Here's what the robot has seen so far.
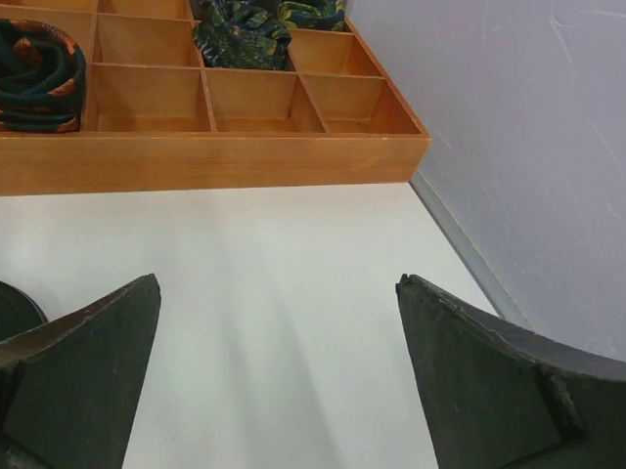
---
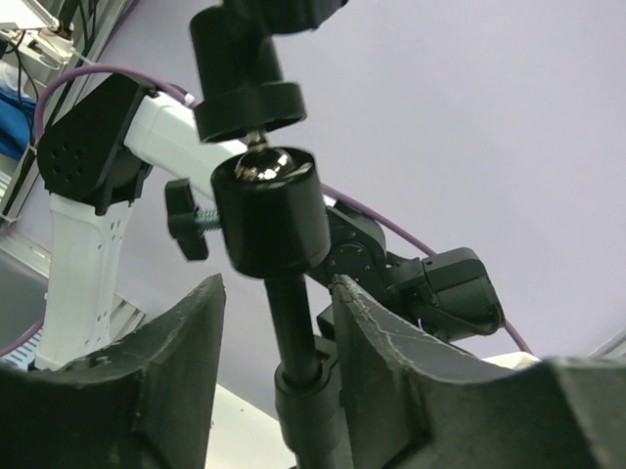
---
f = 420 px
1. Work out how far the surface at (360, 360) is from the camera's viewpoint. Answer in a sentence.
The surface at (360, 360) has a depth from the camera of 10.1 centimeters.
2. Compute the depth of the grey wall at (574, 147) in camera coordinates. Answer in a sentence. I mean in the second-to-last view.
The estimated depth of the grey wall at (574, 147) from the camera is 31.5 centimeters.
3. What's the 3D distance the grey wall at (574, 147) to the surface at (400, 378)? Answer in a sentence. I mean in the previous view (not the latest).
Between the grey wall at (574, 147) and the surface at (400, 378), the distance is 21.0 centimeters.
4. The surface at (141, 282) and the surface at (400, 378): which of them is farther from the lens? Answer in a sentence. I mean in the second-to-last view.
Of the surface at (141, 282) and the surface at (400, 378), the camera is farther from the surface at (400, 378).
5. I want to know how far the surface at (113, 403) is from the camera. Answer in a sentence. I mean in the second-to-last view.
Measured from the camera, the surface at (113, 403) is 10.5 centimeters away.
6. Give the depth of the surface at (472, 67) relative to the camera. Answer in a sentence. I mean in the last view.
Looking through the camera, the surface at (472, 67) is about 64.3 centimeters away.
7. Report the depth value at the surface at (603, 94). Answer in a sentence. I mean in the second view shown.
The range from the camera to the surface at (603, 94) is 65.7 centimeters.
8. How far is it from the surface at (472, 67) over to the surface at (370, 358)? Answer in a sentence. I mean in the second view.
The estimated distance from the surface at (370, 358) to the surface at (472, 67) is 65.5 centimeters.
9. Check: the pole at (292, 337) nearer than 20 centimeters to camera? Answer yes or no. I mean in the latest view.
yes
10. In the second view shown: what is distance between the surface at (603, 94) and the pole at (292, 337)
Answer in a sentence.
The actual distance between the surface at (603, 94) and the pole at (292, 337) is close to 70.9 centimeters.
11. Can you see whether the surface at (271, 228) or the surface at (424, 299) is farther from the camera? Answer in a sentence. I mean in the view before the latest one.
Out of the surface at (271, 228) and the surface at (424, 299), the one further from the camera is the surface at (271, 228).
